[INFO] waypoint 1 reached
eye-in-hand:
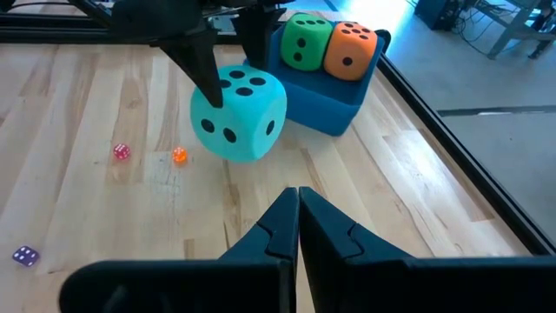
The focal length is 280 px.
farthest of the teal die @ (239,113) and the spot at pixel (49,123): the spot at pixel (49,123)
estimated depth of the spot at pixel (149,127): 39.7 centimetres
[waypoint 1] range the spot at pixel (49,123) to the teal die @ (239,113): 29.3 centimetres
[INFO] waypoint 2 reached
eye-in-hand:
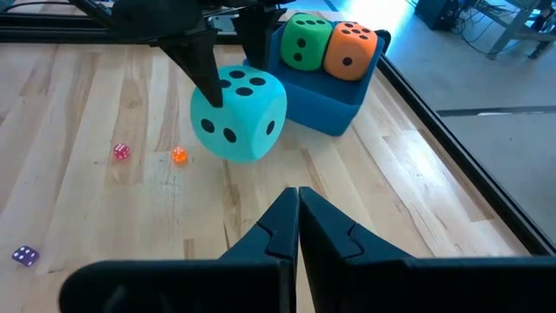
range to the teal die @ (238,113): 26.9 centimetres
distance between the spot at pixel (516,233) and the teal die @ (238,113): 38.2 centimetres
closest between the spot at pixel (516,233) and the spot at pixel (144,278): the spot at pixel (144,278)
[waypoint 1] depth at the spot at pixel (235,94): 27.4 centimetres
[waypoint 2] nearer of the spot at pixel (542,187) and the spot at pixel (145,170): the spot at pixel (145,170)
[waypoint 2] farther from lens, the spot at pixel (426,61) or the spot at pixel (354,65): the spot at pixel (426,61)
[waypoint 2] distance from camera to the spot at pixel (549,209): 161.4 centimetres
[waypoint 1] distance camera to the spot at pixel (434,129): 47.4 centimetres
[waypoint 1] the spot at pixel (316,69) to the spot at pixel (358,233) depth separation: 46.9 centimetres
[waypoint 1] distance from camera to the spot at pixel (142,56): 51.3 centimetres
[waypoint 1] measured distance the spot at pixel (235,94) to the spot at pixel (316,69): 30.8 centimetres
